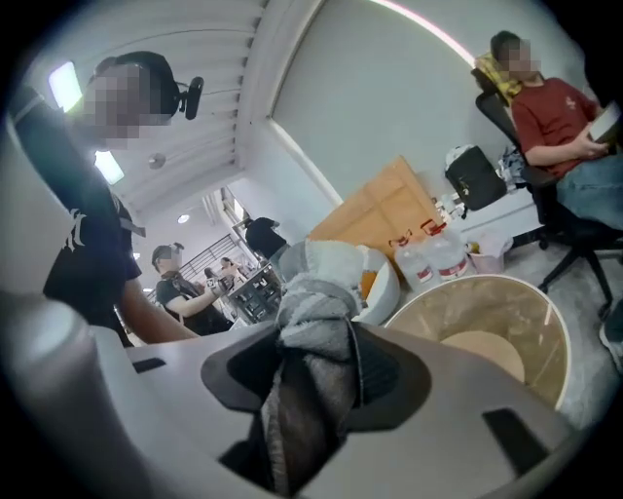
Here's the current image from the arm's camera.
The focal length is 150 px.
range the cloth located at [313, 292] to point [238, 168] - 306 cm
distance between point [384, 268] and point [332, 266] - 127 cm
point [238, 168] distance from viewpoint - 236 cm
